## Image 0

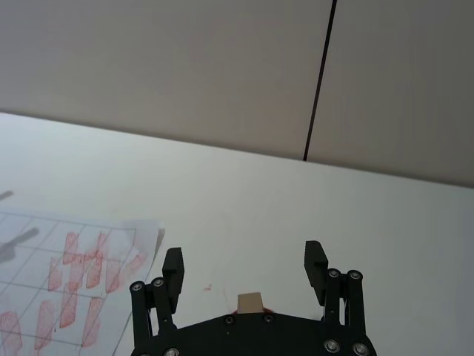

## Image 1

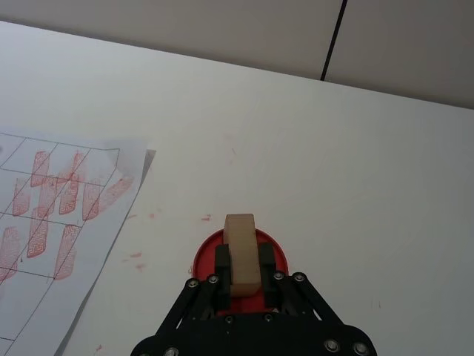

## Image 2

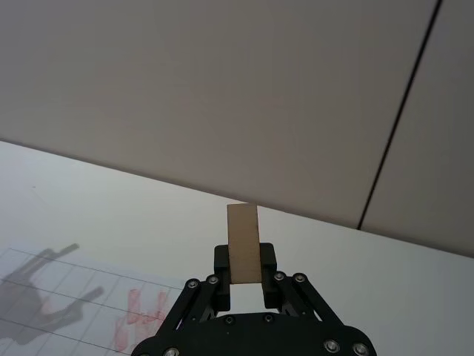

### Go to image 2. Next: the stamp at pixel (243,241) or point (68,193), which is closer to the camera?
the stamp at pixel (243,241)

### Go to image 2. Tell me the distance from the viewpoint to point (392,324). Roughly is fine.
306 mm

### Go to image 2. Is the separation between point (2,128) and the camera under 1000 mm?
yes

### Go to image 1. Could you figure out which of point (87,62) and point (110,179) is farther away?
point (87,62)

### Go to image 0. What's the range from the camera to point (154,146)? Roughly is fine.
411 mm

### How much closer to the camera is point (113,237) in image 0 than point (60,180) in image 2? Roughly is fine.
143 mm

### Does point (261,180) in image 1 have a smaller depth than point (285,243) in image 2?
yes

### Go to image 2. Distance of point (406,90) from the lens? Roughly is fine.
287 mm

